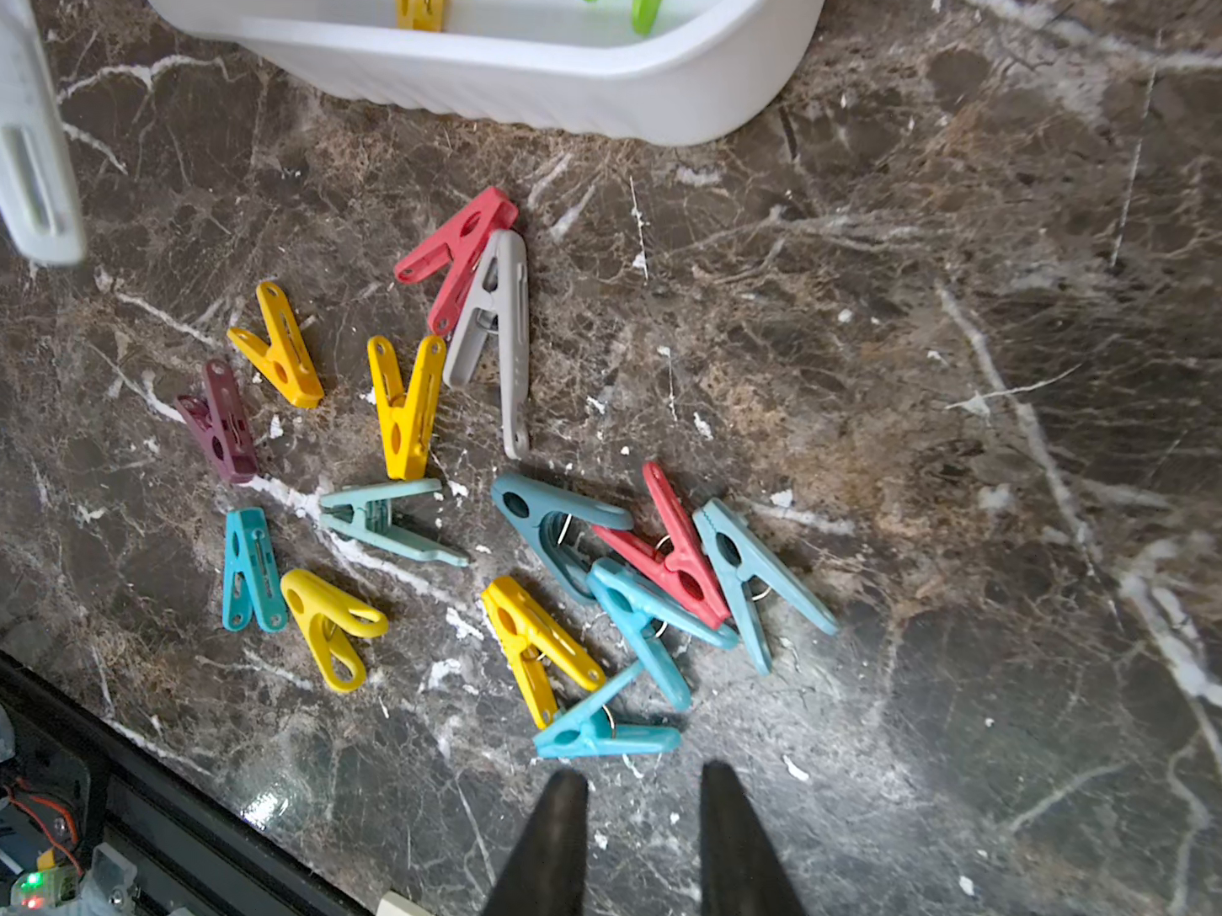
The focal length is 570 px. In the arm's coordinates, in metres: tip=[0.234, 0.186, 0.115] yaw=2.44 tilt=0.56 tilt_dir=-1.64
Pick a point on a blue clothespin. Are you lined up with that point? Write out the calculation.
Blue clothespin: at (740, 557)
Where the gripper would land: (745, 638)
Gap right in the image ≈ -0.004 m
Gap up in the image ≈ 0.023 m
Image right, in the arm's axes = (cos(yaw), sin(yaw)) = (cos(2.44), sin(2.44)) = (-0.764, 0.645)
Image up, in the arm's axes = (-sin(yaw), cos(yaw)) = (-0.645, -0.764)
Move = gap right * image right + gap up * image up = -0.004 * (-0.764, 0.645) + 0.023 * (-0.645, -0.764) = (-0.012, -0.020) m
New position = tip + move = (0.234, 0.186) + (-0.012, -0.020) = (0.222, 0.166) m
Length of the move = sqrt((-0.012)^2 + (-0.020)^2) = 0.023 m
Lined up (within 0.02 m)? 0.023 >= 0.02, so no
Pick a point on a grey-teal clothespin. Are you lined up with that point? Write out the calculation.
Grey-teal clothespin: at (634, 599)
Where the gripper would land: (745, 638)
Gap right in the image ≈ -0.038 m
Gap up in the image ≈ 0.008 m
Image right, in the arm's axes = (cos(yaw), sin(yaw)) = (cos(2.44), sin(2.44)) = (-0.764, 0.645)
Image up, in the arm's axes = (-sin(yaw), cos(yaw)) = (-0.645, -0.764)
Move = gap right * image right + gap up * image up = -0.038 * (-0.764, 0.645) + 0.008 * (-0.645, -0.764) = (0.024, -0.031) m
New position = tip + move = (0.234, 0.186) + (0.024, -0.031) = (0.258, 0.155) m
Length of the move = sqrt(0.024^2 + (-0.031)^2) = 0.039 m
Lined up (within 0.02 m)? 0.039 >= 0.02, so no
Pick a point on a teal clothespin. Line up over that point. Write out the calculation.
Teal clothespin: at (252, 596)
Where the gripper would land: (745, 638)
Gap right in the image ≈ -0.228 m
Gap up in the image ≈ -0.007 m (measured in the arm's xy plane; from this camera angle, the point appears above the landing spot)
Image right, in the arm's axes = (cos(yaw), sin(yaw)) = (cos(2.44), sin(2.44)) = (-0.764, 0.645)
Image up, in the arm's axes = (-sin(yaw), cos(yaw)) = (-0.645, -0.764)
Move = gap right * image right + gap up * image up = -0.228 * (-0.764, 0.645) + (-0.007) * (-0.645, -0.764) = (0.179, -0.142) m
New position = tip + move = (0.234, 0.186) + (0.179, -0.142) = (0.413, 0.044) m
Length of the move = sqrt(0.179^2 + (-0.142)^2) = 0.228 m
Lined up to begin with (within 0.02 m)? 0.228 >= 0.02, so no
